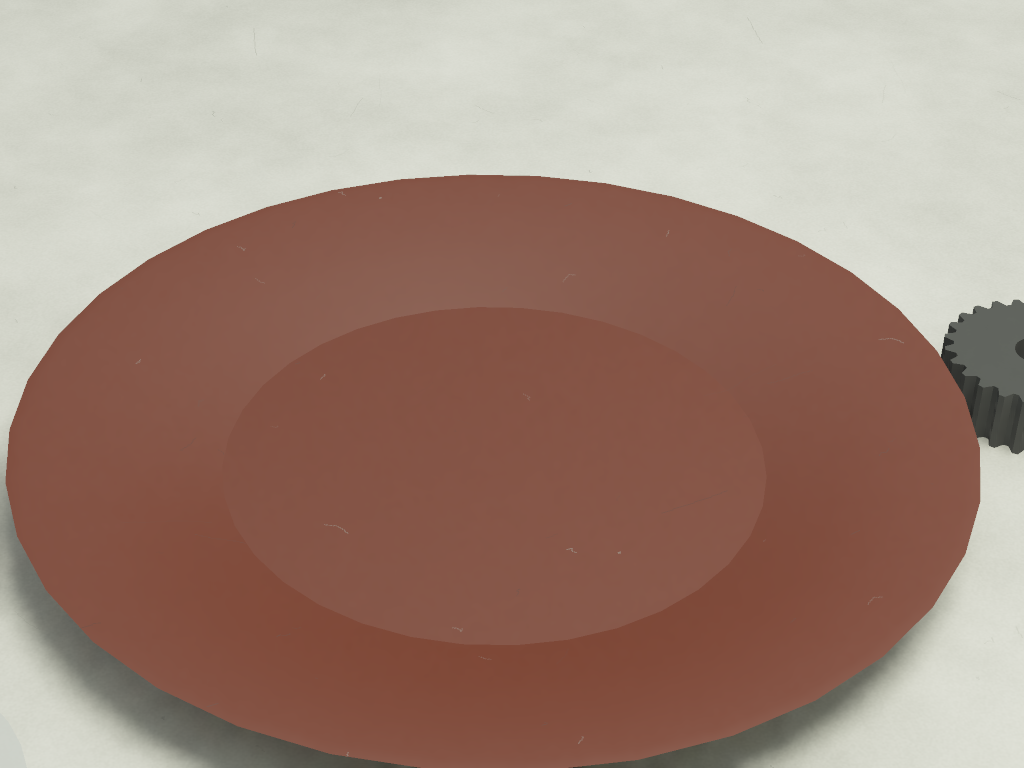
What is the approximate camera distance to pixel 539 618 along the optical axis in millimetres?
441

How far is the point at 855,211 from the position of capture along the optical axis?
59.9 centimetres

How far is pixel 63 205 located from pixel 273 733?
256 millimetres

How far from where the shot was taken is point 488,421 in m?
0.501

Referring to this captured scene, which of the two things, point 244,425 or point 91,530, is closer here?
point 91,530

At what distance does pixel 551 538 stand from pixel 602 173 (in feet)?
0.610

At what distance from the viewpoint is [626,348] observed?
1.735ft

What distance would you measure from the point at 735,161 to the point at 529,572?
0.217 meters

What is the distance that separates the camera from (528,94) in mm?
659

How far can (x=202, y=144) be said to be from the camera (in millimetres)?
627

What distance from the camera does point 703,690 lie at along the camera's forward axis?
408 mm

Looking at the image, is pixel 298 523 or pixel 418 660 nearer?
pixel 418 660

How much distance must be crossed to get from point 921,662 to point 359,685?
0.128 meters

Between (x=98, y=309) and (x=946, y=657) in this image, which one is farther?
(x=98, y=309)

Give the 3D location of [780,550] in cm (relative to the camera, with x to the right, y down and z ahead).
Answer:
(6.4, 4.0, 45.6)

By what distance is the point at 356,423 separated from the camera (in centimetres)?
50.0

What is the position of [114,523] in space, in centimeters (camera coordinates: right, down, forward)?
(-9.4, 3.3, 45.2)
